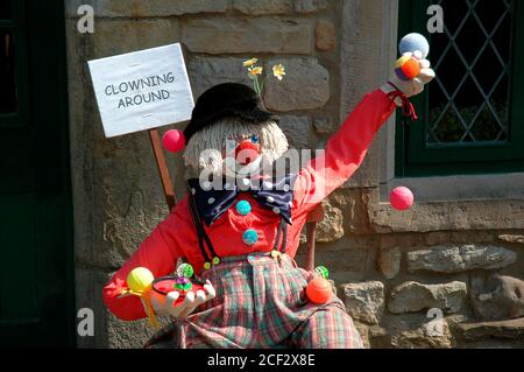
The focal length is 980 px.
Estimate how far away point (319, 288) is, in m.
3.594
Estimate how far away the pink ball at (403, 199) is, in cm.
377.0
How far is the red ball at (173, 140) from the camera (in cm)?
378.7
